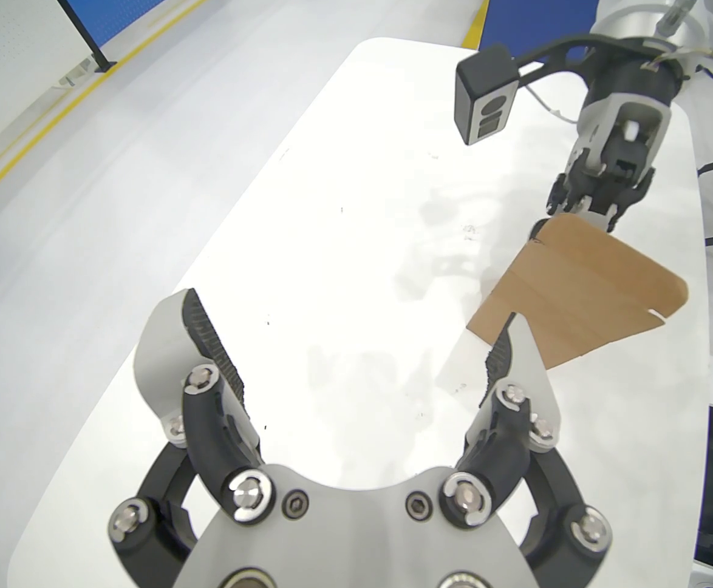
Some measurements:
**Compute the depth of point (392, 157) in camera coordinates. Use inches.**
17

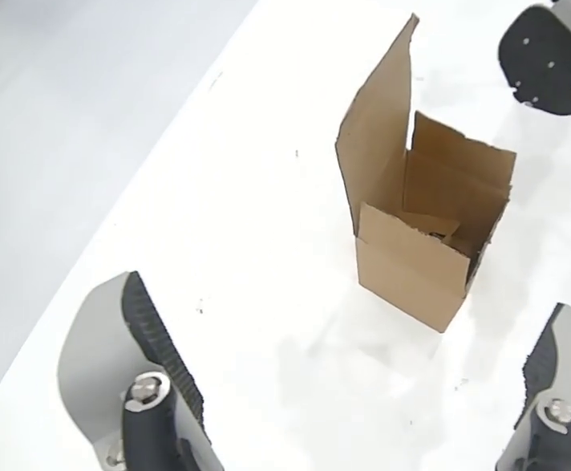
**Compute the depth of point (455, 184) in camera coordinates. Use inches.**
11

